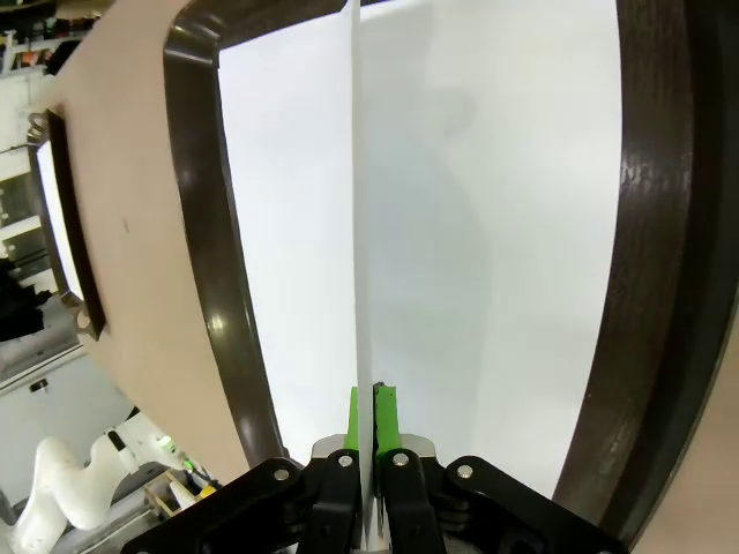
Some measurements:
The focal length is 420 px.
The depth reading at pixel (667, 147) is 10.0 cm.
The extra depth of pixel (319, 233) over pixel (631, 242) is 8.8 cm.
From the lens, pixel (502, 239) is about 14.9 cm away.
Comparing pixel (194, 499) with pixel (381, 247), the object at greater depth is pixel (194, 499).
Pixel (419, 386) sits 20.3 cm from the camera.
